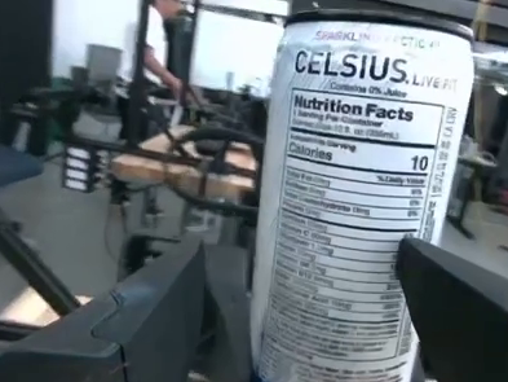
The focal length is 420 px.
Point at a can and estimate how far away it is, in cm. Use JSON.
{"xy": [375, 67], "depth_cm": 10.1}
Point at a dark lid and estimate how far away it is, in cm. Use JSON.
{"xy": [323, 14], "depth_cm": 10.5}
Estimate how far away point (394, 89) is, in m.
0.101
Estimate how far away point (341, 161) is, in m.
0.106
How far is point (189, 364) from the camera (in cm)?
8.8
